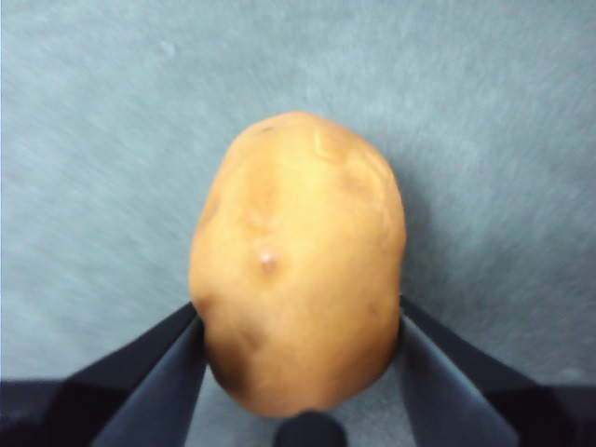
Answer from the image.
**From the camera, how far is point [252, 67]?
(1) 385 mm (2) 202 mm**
(2)

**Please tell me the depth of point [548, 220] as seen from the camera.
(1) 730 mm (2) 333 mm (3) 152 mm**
(3)

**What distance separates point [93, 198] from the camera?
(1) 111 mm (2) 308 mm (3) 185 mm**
(3)

